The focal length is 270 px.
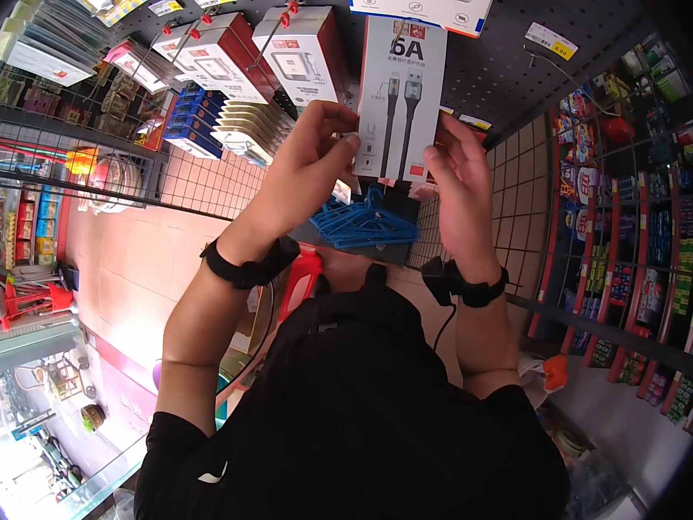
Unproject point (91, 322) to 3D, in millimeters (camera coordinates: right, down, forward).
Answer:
(-2572, 648, 1709)

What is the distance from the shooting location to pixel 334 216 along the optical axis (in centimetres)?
124.2

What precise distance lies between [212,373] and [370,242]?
42.20 inches

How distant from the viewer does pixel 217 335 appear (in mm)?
258

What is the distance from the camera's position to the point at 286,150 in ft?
0.698

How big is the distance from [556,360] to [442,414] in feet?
3.451

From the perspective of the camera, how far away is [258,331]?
787 mm

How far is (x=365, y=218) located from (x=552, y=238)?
44.17 inches

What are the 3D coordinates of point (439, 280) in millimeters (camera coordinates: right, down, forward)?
(112, 24, 304)

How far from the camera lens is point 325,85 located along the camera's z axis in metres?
0.303

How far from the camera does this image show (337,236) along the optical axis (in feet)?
4.121

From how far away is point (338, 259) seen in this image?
1434 mm

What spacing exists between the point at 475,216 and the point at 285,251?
0.210m

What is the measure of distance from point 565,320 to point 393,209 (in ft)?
4.233

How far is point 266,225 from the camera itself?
0.735 ft

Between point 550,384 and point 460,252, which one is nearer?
point 460,252

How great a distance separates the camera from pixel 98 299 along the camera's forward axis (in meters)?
1.675

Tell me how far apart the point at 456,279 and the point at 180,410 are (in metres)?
0.358

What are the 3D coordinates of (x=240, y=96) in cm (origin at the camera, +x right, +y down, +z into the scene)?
(-17.7, -28.2, 36.8)
